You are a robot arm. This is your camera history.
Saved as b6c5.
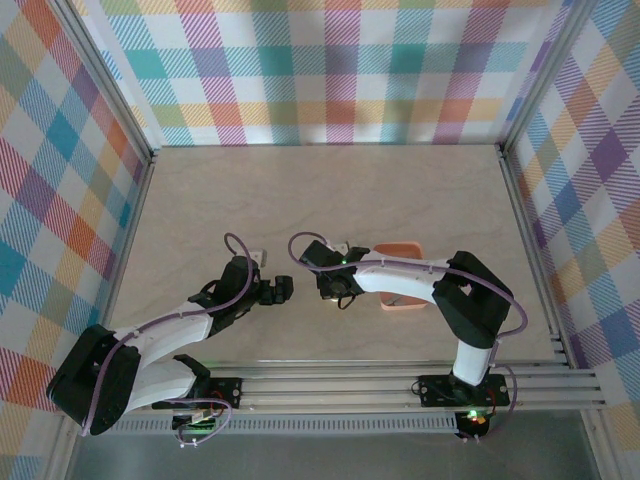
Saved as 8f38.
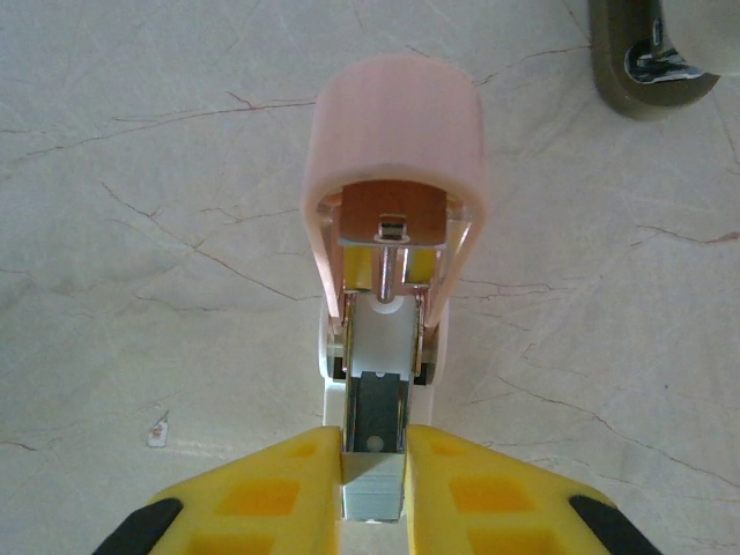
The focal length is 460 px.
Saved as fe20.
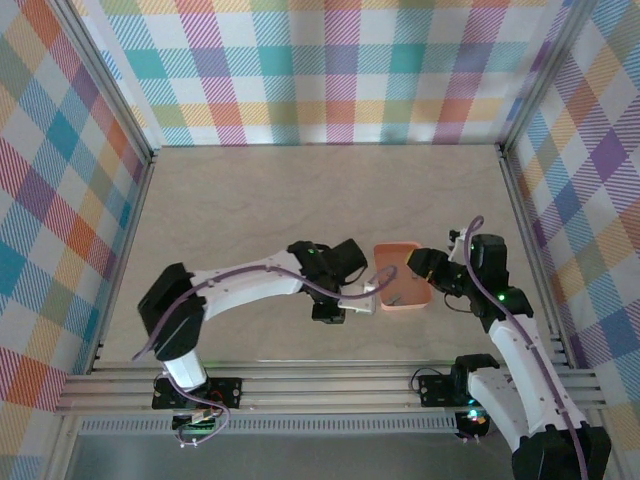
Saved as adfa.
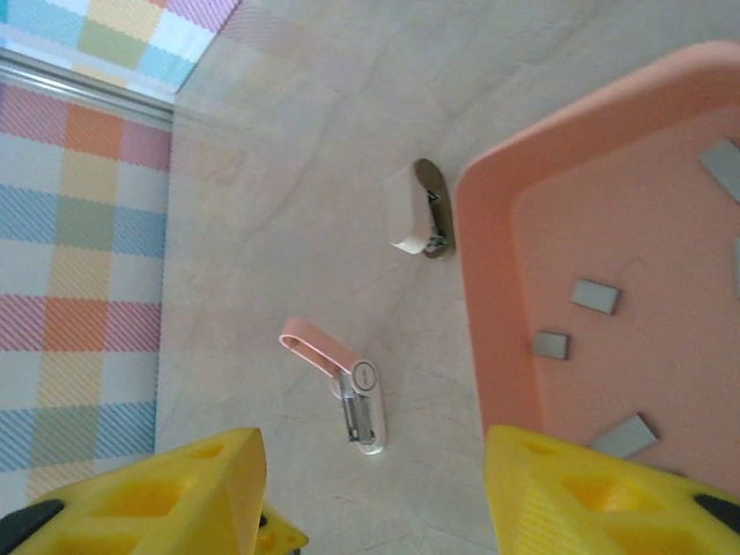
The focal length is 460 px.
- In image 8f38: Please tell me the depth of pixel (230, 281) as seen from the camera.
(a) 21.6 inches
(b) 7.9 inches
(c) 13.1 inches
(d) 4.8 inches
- (d)
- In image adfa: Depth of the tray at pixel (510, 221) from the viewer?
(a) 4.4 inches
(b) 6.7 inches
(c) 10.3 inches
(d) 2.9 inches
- (c)
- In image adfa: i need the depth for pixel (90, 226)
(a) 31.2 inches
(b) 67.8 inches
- (a)
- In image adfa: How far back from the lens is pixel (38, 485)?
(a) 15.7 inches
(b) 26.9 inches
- (b)
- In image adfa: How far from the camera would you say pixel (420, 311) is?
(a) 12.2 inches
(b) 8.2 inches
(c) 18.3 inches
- (a)
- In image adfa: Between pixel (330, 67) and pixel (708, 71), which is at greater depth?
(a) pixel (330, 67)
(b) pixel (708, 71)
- (a)
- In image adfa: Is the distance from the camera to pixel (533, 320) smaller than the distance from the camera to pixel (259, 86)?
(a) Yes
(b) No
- (a)
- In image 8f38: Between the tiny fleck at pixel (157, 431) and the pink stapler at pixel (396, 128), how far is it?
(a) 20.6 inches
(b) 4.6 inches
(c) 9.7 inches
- (b)
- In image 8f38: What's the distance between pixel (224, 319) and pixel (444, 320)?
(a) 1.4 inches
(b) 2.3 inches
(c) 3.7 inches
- (b)
